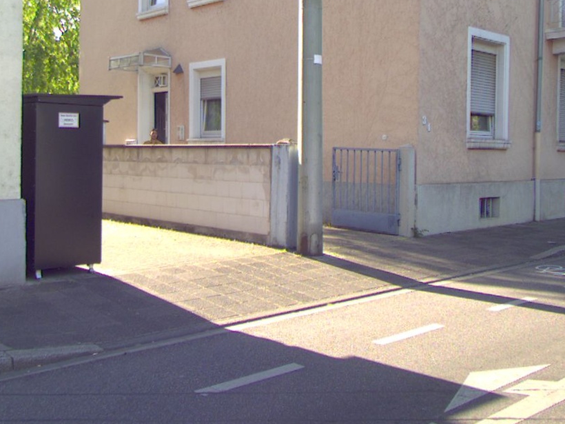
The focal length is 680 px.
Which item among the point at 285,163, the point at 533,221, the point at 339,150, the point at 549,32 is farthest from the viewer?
the point at 549,32

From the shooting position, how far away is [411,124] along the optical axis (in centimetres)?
1258

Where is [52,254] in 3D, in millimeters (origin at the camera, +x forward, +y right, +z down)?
(7265, -2513, 453)

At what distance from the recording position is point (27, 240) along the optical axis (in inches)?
276

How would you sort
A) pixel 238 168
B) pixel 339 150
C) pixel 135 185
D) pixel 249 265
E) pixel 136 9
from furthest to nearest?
pixel 136 9, pixel 339 150, pixel 135 185, pixel 238 168, pixel 249 265

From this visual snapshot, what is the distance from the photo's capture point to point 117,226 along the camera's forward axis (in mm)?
11671

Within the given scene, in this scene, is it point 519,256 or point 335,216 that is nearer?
point 519,256

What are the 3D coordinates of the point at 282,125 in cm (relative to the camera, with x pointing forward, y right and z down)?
(1467, -2, -178)

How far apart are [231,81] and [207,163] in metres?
4.92

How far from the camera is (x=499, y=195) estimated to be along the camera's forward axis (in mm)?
14776

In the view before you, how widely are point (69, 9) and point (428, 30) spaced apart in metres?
20.8

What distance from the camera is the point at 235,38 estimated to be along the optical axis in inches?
607

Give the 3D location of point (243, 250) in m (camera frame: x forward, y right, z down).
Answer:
(9.48, -0.55, 0.51)

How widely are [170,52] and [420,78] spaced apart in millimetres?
7213

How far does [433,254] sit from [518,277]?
1.66 m

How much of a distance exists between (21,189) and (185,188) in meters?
4.54

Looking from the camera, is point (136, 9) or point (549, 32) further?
point (136, 9)

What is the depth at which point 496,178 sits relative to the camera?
14530 mm

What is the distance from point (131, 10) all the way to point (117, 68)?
1625mm

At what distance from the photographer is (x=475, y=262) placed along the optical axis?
10305 mm

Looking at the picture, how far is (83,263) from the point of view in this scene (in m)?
8.06

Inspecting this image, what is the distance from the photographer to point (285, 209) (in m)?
10.0

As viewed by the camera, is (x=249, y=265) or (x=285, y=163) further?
(x=285, y=163)
